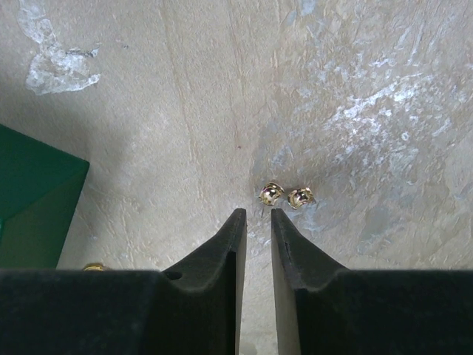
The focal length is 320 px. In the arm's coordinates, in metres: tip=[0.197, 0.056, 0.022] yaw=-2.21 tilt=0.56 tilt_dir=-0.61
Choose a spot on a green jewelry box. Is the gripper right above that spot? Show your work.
Green jewelry box: pixel (12, 180)
Where the gripper would land: (259, 202)
Error right in the picture ≈ -0.093 m
Error up in the picture ≈ 0.024 m
Picture right, in the arm's axes = (cos(yaw), sin(yaw)) = (cos(-2.21), sin(-2.21)) = (-0.597, -0.803)
Picture up, in the arm's axes = (-sin(yaw), cos(yaw)) = (0.803, -0.597)
Move = error right * picture right + error up * picture up = -0.093 * (-0.597, -0.803) + 0.024 * (0.803, -0.597) = (0.075, 0.060) m
Target = tip + move = (0.197, 0.056) + (0.075, 0.060) = (0.272, 0.116) m
Length of the move = sqrt(0.075^2 + 0.060^2) = 0.096 m
Lined up (within 0.02 m)? 0.096 >= 0.02, so no
